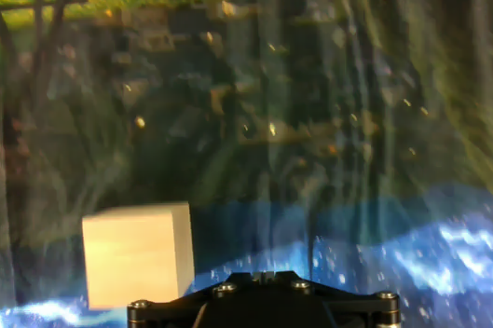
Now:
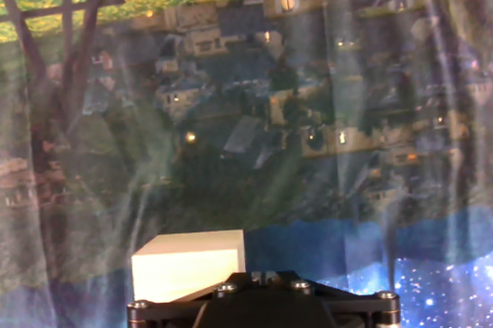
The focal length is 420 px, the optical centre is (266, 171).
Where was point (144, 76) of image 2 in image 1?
[102, 67]
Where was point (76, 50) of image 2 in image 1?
[45, 42]
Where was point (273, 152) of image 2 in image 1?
[213, 139]
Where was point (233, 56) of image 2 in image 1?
[180, 53]
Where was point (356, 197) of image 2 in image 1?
[284, 182]
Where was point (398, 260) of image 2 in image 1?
[317, 240]
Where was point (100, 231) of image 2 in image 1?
[57, 203]
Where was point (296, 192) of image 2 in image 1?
[231, 175]
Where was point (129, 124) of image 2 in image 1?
[86, 108]
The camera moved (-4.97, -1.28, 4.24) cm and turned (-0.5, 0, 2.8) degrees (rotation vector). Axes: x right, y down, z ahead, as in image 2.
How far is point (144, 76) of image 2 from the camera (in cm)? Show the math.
Match in image 1: (102, 67)
Lens distortion: small
Corrected for the turn = (102, 67) rotated by (0.5, 0, -2.8) degrees = (97, 71)
Parallax in x = 97 - 144 = -47 px
Pixels from centre = 97 - 266 = -169 px
Depth = (focal length * move right - pixels from centre * move ahead) / parallax = (420 * (-4.97) - (-169) * 4.24) / (-47) = (-2087.4 - (-716.56)) / (-47) = -1370.84 / (-47) = 29.2 cm
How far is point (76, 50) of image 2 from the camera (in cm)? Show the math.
Match in image 1: (45, 42)
Lens distortion: small
Corrected for the turn = (45, 42) rotated by (0.5, 0, -2.8) degrees = (38, 49)
Parallax in x = 38 - 76 = -38 px
Pixels from centre = 38 - 266 = -228 px
Depth = (focal length * move right - pixels from centre * move ahead) / parallax = (420 * (-4.97) - (-228) * 4.24) / (-38) = (-2087.4 - (-966.72)) / (-38) = -1120.68 / (-38) = 29.5 cm
